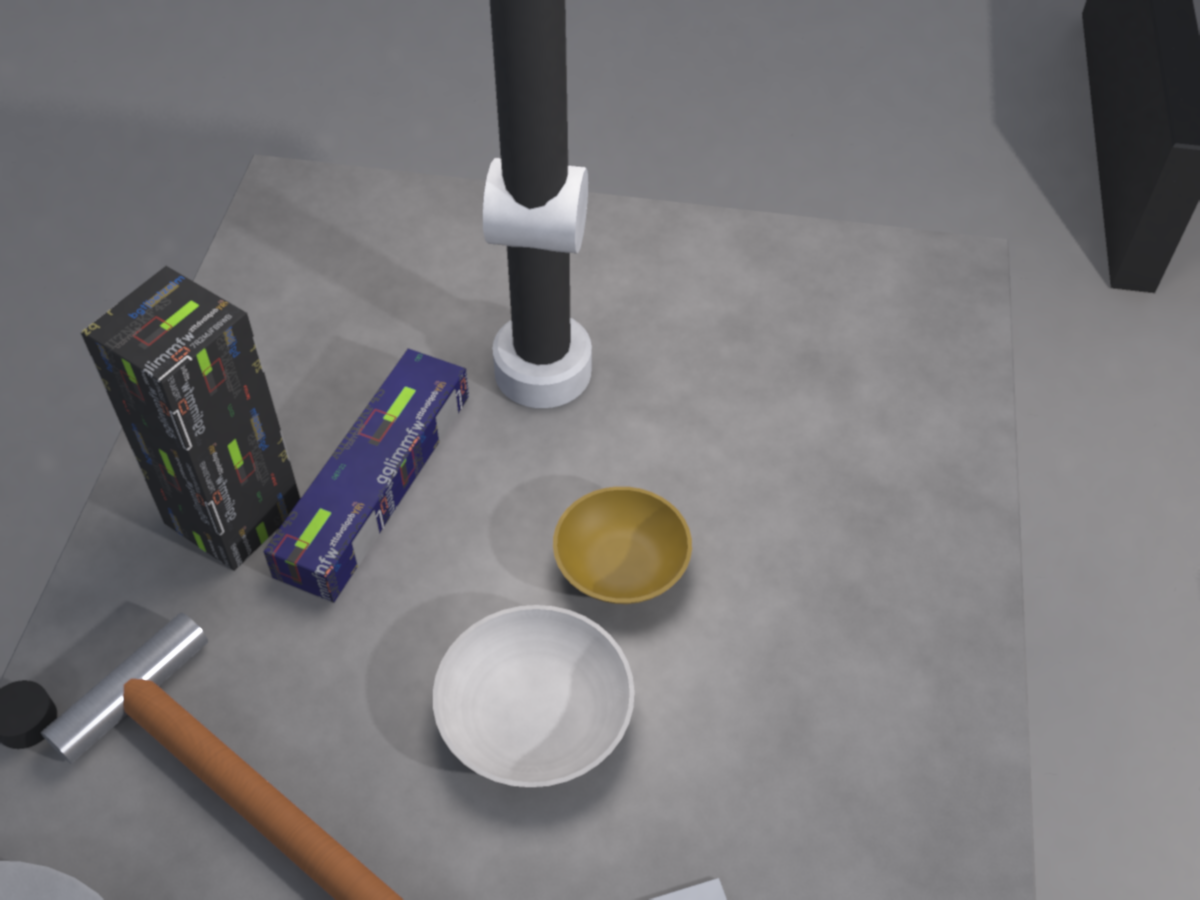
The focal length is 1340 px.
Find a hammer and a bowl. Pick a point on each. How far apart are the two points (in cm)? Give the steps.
Hammer: pixel (208, 758), depth ≈ 81.1 cm
Bowl: pixel (533, 696), depth ≈ 86.2 cm
Gap across the image ≈ 19.6 cm
Depth gap = 86.2 - 81.1 = 5.1 cm
Distance = √(gap across the image² + depth gap²) = √(19.6² + 5.1²) = 20.3 cm
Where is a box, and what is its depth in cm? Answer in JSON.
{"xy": [196, 413], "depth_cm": 80.5}
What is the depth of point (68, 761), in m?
0.83
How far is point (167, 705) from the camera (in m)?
0.83
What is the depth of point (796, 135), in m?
2.36
